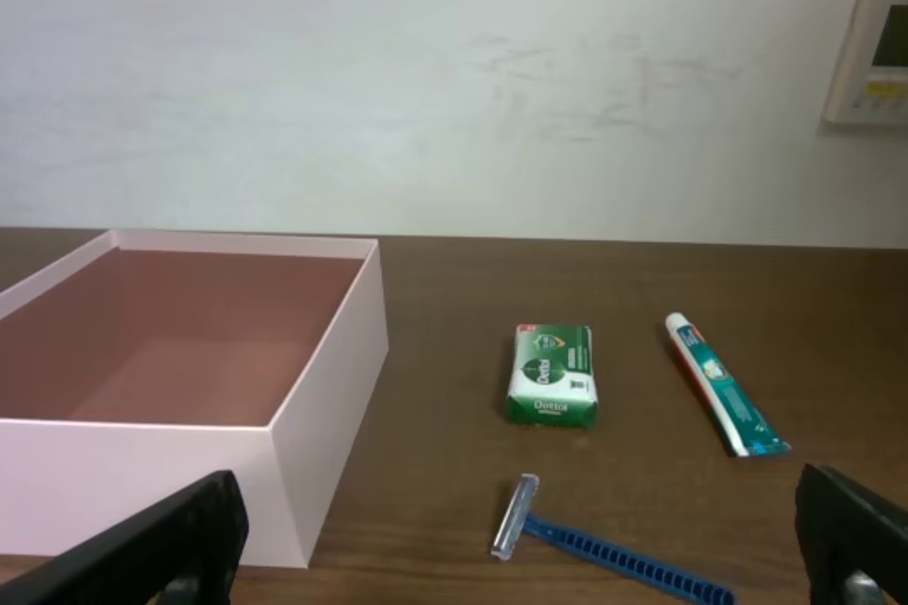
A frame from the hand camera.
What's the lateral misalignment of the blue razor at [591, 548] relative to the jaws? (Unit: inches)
1.6 to the right
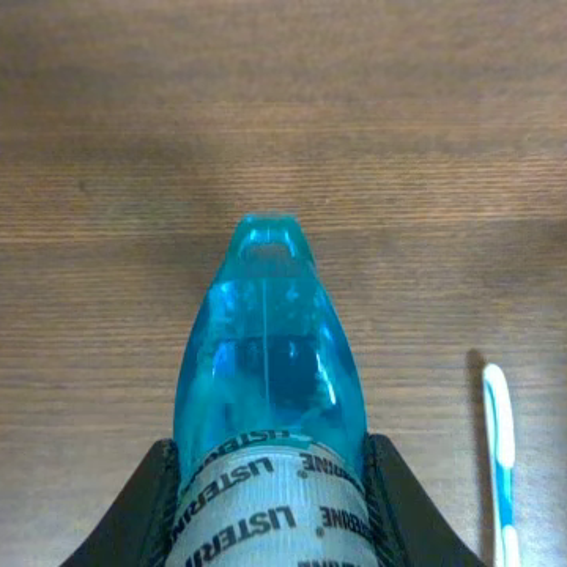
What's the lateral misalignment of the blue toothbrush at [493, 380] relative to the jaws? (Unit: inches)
4.2 to the right
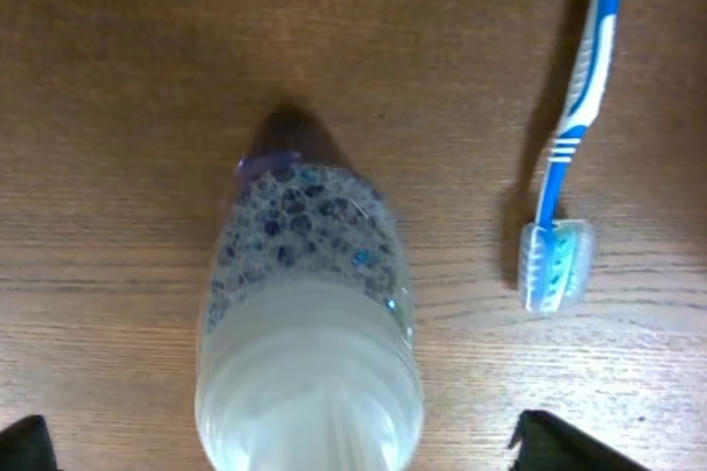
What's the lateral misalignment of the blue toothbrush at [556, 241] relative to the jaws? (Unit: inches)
4.0 to the right
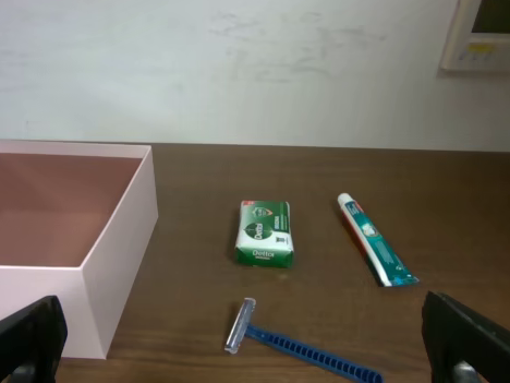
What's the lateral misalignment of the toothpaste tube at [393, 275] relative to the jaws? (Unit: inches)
5.9 to the right
